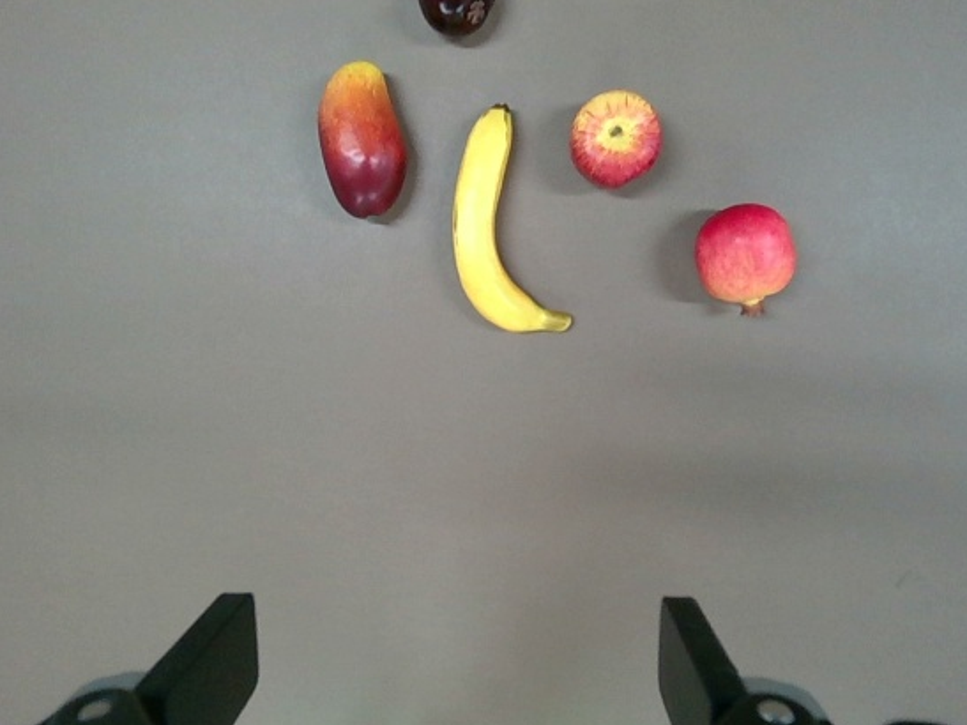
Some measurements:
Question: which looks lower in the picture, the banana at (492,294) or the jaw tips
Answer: The jaw tips.

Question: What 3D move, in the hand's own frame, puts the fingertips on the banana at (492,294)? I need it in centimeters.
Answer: 0.3cm to the right; 9.2cm up; 41.3cm forward.

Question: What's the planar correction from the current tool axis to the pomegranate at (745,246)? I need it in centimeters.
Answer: 19.3cm to the right; 12.6cm up.

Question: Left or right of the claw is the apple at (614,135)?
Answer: Right.

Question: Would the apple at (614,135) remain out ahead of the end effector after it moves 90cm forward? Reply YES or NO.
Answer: NO.

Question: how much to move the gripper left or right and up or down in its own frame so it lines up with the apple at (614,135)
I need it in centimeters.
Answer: 9.5cm to the right; 21.0cm up.

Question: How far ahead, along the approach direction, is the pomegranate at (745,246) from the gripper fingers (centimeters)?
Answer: Approx. 36.3cm.

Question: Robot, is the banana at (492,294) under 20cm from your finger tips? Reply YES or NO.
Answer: NO.

